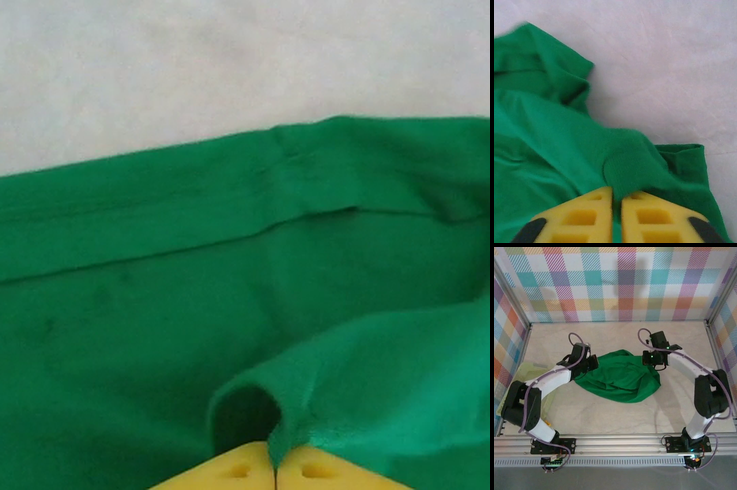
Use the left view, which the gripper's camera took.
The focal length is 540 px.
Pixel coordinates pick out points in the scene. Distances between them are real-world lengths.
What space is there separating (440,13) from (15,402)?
263mm

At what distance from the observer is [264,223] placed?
0.658ft

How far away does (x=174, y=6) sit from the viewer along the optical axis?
21.4 cm

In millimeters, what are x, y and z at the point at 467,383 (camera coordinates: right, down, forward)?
(66, 41, 152)

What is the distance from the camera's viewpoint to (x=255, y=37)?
0.23 metres

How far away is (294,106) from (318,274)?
0.07m

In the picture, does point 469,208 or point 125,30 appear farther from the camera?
point 469,208

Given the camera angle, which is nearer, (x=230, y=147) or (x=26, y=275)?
(x=26, y=275)

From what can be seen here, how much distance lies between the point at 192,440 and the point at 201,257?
0.06 metres

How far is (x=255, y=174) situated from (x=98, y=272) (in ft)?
0.22

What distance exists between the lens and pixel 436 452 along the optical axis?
0.17 meters

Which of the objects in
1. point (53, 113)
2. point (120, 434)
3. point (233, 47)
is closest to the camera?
point (120, 434)

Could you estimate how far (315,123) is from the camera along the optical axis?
214 mm

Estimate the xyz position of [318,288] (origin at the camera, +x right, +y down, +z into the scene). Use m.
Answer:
(0.029, 0.017, 0.205)

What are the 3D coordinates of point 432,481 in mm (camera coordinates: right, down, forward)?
(59, 75, 162)

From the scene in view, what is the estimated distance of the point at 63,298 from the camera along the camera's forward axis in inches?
6.80

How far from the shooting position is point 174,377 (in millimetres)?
177

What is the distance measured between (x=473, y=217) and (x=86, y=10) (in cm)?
18.4

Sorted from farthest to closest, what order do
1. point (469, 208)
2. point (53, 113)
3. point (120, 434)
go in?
point (469, 208) > point (53, 113) > point (120, 434)

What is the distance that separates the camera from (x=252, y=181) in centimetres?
20.3

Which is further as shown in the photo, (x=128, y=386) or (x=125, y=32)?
(x=125, y=32)

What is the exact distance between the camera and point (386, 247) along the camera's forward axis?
0.736 ft

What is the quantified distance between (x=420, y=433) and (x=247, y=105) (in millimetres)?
139
